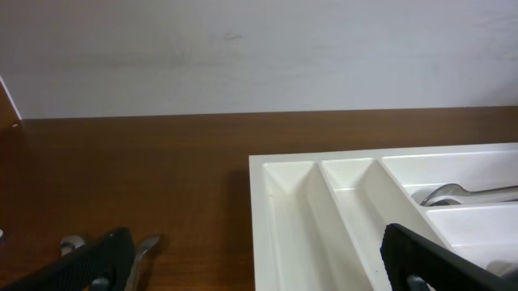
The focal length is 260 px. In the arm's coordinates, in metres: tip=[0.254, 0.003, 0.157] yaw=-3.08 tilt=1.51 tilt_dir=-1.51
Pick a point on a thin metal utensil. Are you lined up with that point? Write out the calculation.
Thin metal utensil: at (450, 190)
Where the gripper would land, going straight down: below the image
Gap right in the image ≈ 0.261 m
Gap up in the image ≈ 0.217 m
Image right, in the arm's axes = (cos(yaw), sin(yaw)) = (cos(-3.08), sin(-3.08)) = (-0.998, -0.062)
Image up, in the arm's axes = (-sin(yaw), cos(yaw)) = (0.062, -0.998)
Move = gap right × image right + gap up × image up = 0.261 × (-0.998, -0.062) + 0.217 × (0.062, -0.998) = (-0.247, -0.233) m
New position = tip + move = (0.254, 0.003) + (-0.247, -0.233) = (0.007, -0.230) m
Distance to move = √((-0.247)² + (-0.233)²) = 0.340 m
Lined up (within 0.02 m)? 0.340 ≥ 0.02, so no
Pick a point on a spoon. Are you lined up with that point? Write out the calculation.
Spoon: at (150, 242)
Where the gripper would land, going straight down: below the image
Gap right in the image ≈ -0.128 m
Gap up in the image ≈ 0.137 m
Image right, in the arm's axes = (cos(yaw), sin(yaw)) = (cos(-3.08), sin(-3.08)) = (-0.998, -0.062)
Image up, in the arm's axes = (-sin(yaw), cos(yaw)) = (0.062, -0.998)
Move = gap right × image right + gap up × image up = -0.128 × (-0.998, -0.062) + 0.137 × (0.062, -0.998) = (0.136, -0.129) m
New position = tip + move = (0.254, 0.003) + (0.136, -0.129) = (0.390, -0.126) m
Distance to move = √(0.136² + (-0.129)²) = 0.187 m
Lined up (within 0.02 m)? 0.187 ≥ 0.02, so no
